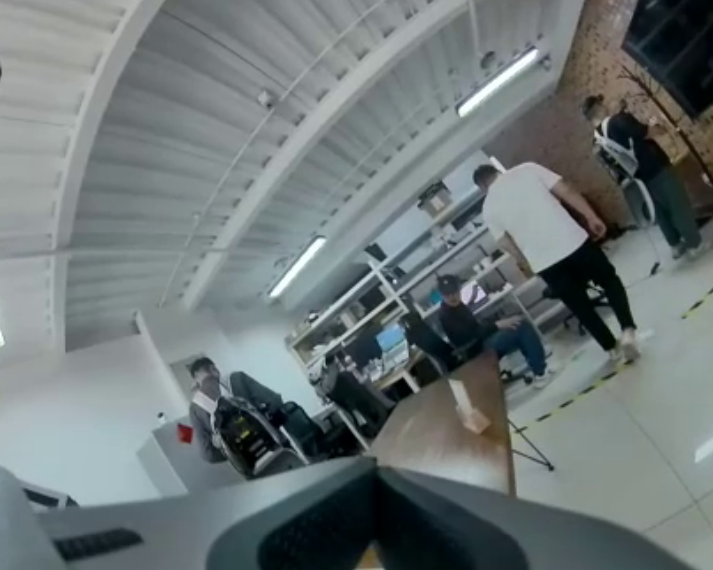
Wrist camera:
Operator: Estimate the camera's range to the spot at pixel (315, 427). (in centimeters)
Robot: 328.4
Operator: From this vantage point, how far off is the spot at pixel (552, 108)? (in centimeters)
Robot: 334.3
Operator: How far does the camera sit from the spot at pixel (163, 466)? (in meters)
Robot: 1.607
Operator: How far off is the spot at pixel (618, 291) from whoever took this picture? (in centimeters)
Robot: 132.3
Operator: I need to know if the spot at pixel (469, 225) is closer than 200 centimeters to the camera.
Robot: No.
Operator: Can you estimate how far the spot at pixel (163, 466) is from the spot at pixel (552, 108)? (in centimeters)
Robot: 660.3
